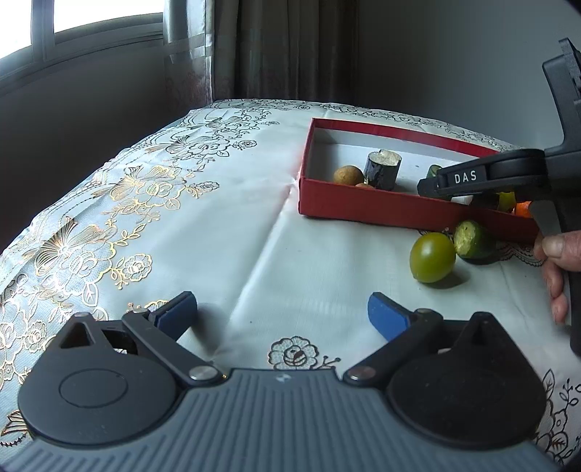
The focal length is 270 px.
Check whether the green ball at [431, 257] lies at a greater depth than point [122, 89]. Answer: Nope.
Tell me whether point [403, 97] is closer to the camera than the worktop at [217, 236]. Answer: Nope.
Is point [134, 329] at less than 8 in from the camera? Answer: Yep.
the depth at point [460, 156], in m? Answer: The estimated depth of point [460, 156] from the camera is 0.330 m.
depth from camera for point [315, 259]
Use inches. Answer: Point [315, 259] lies at roughly 7.4 in from the camera.
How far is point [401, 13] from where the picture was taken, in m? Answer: Relative to the camera, point [401, 13] sits at a depth of 0.850 m.
